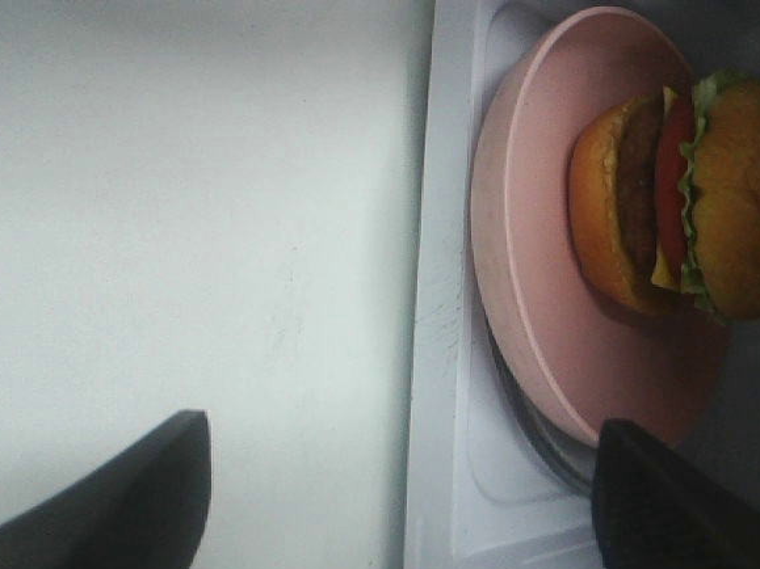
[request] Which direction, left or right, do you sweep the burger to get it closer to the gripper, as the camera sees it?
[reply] left
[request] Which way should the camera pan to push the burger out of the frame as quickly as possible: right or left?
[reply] left
